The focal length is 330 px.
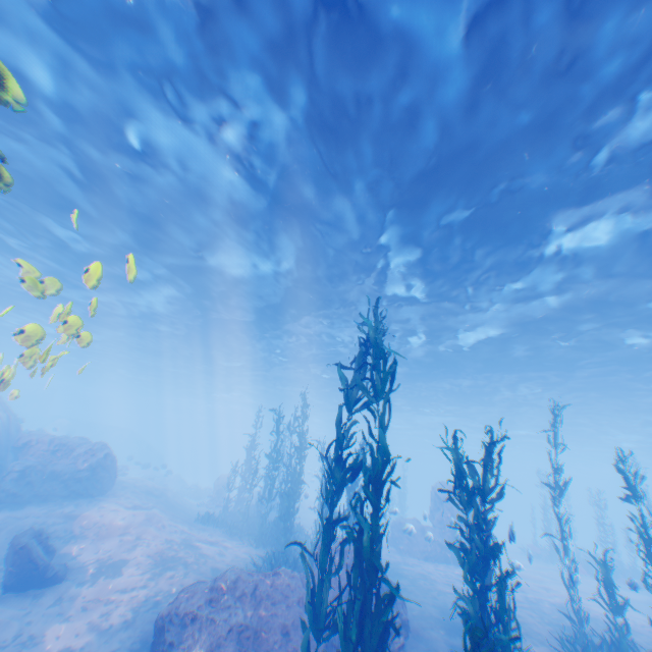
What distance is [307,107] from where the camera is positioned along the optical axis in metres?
9.10

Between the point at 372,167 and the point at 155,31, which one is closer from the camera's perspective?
the point at 155,31

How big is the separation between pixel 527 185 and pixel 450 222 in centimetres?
257

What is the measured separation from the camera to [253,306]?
20734 millimetres

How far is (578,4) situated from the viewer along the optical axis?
6523mm

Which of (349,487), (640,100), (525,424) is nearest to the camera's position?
(640,100)

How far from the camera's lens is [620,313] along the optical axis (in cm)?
1576

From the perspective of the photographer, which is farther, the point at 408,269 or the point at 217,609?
the point at 408,269

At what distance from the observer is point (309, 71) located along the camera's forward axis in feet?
27.2

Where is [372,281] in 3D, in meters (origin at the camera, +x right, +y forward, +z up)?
(2.33, 16.36, 2.22)

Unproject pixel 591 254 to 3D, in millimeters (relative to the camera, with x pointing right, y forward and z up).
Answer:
(10220, 12555, 2766)

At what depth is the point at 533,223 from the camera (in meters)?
11.6

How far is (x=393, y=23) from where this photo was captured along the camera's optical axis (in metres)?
7.20

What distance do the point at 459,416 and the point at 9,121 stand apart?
4317cm

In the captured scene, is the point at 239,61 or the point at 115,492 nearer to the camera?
the point at 239,61

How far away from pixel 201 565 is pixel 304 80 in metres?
16.4

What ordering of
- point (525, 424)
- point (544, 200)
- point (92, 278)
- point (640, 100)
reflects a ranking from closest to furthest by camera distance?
point (92, 278) → point (640, 100) → point (544, 200) → point (525, 424)

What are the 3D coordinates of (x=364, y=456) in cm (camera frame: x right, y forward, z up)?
(80, 682, -274)

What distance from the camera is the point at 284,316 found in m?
21.4

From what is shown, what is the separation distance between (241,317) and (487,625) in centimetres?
2017

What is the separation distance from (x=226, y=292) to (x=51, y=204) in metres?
8.77

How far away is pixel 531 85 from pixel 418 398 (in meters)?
31.0

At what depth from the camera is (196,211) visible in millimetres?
13562
